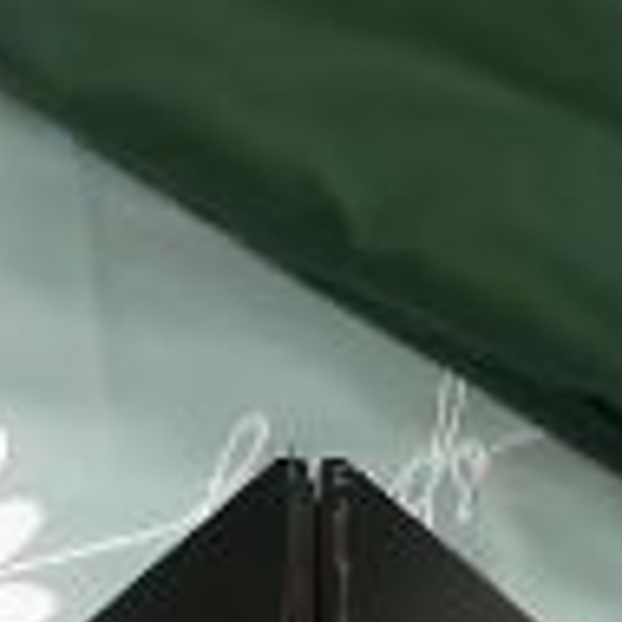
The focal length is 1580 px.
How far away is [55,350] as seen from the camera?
14.43 inches

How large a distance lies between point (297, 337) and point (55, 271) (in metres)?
0.068

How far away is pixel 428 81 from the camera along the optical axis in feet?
1.388

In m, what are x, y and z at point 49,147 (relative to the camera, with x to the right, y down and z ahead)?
(-0.061, -0.038, 0.366)

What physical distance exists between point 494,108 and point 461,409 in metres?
0.084

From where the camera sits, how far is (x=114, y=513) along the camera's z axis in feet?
1.227

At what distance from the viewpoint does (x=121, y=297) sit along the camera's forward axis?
37.5cm

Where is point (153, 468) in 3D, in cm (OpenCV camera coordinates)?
(-3.8, 3.8, 38.0)

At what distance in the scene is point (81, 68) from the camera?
0.366 m

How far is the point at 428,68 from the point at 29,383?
14.0 centimetres

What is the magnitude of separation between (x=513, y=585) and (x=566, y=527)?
25 millimetres

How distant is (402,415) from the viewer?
0.418m

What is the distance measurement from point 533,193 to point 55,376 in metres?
0.150

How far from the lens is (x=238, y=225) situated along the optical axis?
0.391 metres

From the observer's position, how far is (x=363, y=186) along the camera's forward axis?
409 millimetres

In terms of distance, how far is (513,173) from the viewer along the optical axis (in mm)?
437

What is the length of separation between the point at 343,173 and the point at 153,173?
0.053m

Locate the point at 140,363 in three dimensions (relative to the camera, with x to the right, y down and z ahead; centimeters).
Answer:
(-4.1, 1.3, 37.8)
